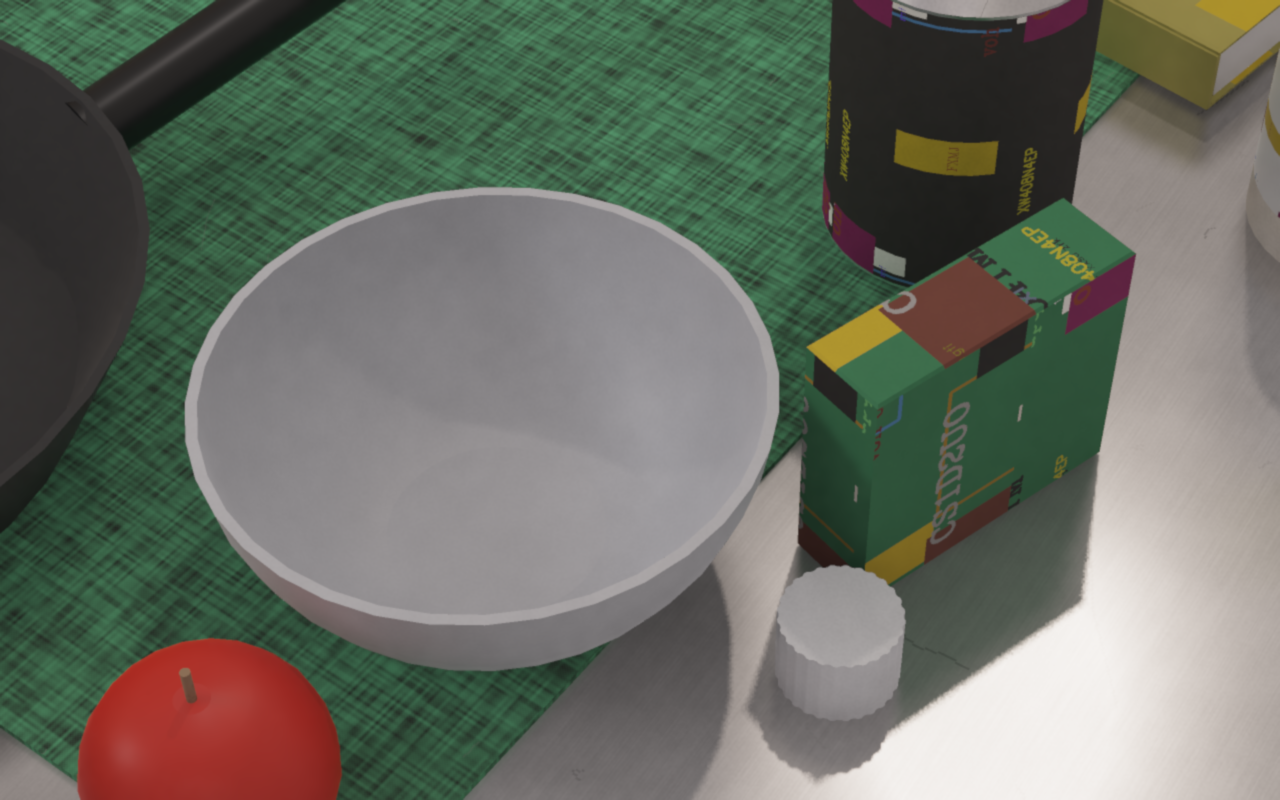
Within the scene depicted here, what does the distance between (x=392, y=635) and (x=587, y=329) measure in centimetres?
13.3

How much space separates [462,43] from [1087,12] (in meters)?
0.231

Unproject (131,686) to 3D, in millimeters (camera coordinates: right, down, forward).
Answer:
(-116, 66, 552)

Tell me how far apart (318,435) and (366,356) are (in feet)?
0.088

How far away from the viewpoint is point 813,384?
59.6 centimetres

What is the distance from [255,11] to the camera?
0.717m

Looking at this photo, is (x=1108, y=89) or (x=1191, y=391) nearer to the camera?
(x=1191, y=391)

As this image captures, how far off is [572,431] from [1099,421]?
5.66 inches

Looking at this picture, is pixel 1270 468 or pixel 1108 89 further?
pixel 1108 89

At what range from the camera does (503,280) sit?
665 millimetres

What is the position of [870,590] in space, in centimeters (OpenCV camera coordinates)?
(5.8, 4.8, 60.6)

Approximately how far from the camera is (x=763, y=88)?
771 millimetres

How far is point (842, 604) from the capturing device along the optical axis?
60.4 cm

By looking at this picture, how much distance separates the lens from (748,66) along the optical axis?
2.553 feet

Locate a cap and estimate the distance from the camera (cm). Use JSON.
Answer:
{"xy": [839, 642], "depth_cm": 59.6}

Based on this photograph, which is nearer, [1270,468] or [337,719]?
[337,719]

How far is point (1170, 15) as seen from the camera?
756 mm

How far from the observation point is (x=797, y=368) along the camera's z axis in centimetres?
68.7
